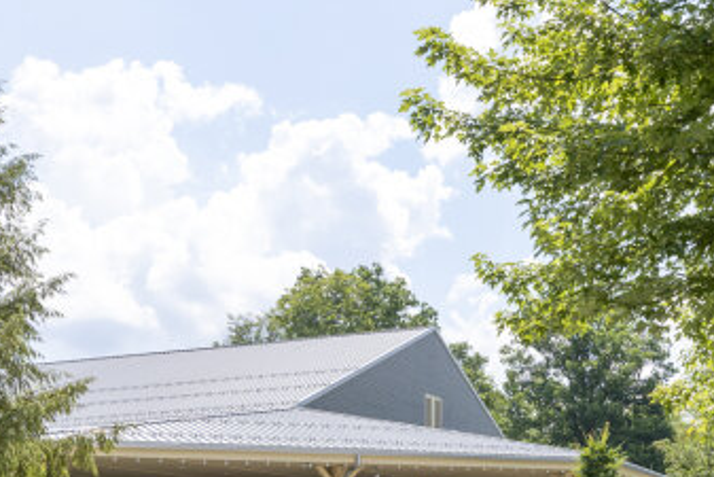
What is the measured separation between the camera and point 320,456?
82.2 ft

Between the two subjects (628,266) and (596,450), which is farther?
(596,450)

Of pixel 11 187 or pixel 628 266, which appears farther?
pixel 11 187

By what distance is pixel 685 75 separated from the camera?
20.4 ft

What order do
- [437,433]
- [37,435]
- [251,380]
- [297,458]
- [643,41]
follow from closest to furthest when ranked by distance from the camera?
1. [643,41]
2. [37,435]
3. [297,458]
4. [437,433]
5. [251,380]

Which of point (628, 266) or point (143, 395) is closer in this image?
point (628, 266)

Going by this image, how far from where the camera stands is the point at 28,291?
18514 millimetres

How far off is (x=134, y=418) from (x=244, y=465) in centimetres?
769

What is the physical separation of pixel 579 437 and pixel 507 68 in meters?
66.8

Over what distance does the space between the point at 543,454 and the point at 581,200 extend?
2176 centimetres

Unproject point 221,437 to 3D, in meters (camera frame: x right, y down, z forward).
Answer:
(-3.35, 4.98, 25.62)

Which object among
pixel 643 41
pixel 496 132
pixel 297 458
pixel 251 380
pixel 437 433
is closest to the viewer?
pixel 643 41

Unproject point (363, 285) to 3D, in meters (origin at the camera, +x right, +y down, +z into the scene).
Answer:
(0.49, 3.10, 67.37)

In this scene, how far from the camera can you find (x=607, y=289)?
7113mm

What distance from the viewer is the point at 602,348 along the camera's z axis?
71.5 meters

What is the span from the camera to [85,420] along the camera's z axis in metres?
32.8

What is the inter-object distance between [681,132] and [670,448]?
37.8m

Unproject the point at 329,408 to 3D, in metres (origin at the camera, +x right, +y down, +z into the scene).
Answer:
(-0.88, 5.58, 33.42)

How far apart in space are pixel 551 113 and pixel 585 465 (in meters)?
20.3

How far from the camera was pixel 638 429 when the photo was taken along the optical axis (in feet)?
217

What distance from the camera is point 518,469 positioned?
92.2ft

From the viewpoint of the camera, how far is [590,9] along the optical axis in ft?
25.3

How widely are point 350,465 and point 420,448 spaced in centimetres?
193
